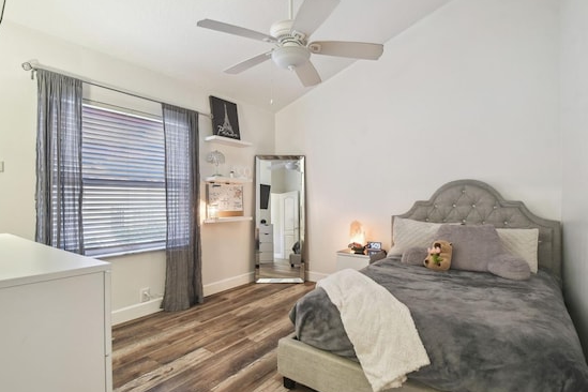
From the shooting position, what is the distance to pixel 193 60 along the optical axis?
3.09 metres

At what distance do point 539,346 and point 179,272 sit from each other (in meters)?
3.08

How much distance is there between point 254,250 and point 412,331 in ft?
10.1

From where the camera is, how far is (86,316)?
1064 millimetres

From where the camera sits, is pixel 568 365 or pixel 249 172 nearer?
pixel 568 365

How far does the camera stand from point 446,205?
3131 millimetres

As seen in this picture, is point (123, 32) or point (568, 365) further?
point (123, 32)

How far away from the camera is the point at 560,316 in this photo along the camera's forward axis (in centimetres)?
146

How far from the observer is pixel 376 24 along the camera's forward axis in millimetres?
3204

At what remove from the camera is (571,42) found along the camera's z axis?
2213mm

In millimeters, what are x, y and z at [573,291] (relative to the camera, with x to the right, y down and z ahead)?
(2169, 745, 2143)

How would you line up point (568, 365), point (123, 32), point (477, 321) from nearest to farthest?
point (568, 365)
point (477, 321)
point (123, 32)

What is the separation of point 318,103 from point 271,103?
694mm

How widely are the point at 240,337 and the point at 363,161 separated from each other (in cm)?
255

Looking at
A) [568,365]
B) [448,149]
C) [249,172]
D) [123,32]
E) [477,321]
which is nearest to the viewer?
[568,365]

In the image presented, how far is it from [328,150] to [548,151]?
2.44m

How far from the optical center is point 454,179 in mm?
3166

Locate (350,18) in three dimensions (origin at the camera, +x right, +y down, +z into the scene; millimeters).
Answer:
(576, -1781, 2958)

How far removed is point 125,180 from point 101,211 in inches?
14.5

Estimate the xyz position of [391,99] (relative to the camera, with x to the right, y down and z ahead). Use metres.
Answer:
(1.22, -1.20, 3.61)

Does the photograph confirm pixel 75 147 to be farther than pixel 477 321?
Yes

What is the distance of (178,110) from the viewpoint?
10.9ft

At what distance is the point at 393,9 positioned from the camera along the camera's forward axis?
10.00 ft
